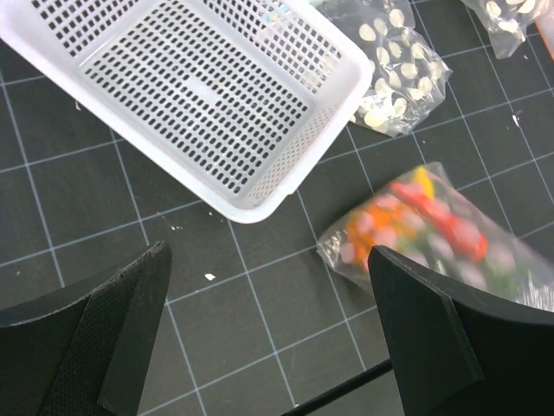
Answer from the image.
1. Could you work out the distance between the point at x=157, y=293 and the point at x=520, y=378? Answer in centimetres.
11.5 cm.
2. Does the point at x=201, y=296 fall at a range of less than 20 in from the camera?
Yes.
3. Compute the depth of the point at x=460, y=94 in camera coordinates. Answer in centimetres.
56.6 cm.
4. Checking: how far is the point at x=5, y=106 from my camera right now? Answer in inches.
16.3 in.
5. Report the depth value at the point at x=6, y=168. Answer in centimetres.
40.1 cm.
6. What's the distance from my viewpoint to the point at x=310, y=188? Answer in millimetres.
480 mm.
